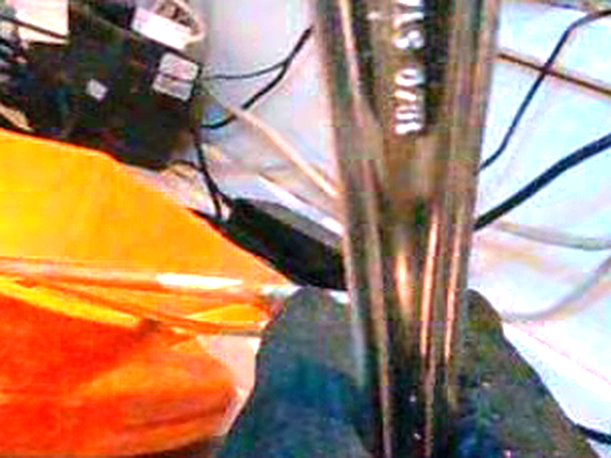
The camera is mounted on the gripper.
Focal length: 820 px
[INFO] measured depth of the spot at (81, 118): 68.6 centimetres
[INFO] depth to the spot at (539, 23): 51.7 centimetres
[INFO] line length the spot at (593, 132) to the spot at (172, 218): 26.7 centimetres
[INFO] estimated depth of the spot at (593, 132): 48.8 centimetres
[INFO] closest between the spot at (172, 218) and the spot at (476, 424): The spot at (476, 424)
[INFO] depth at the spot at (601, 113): 48.7 centimetres
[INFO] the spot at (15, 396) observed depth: 26.4 centimetres
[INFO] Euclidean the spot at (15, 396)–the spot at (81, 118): 45.7 centimetres
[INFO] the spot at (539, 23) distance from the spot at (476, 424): 49.1 centimetres
